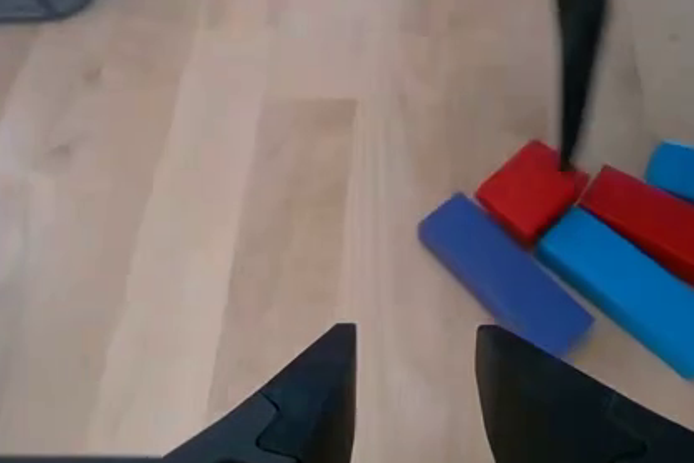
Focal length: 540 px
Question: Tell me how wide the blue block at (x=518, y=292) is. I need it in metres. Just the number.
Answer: 0.027

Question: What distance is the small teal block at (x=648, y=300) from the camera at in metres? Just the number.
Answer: 0.203

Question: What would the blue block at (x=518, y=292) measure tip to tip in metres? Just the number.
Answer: 0.075

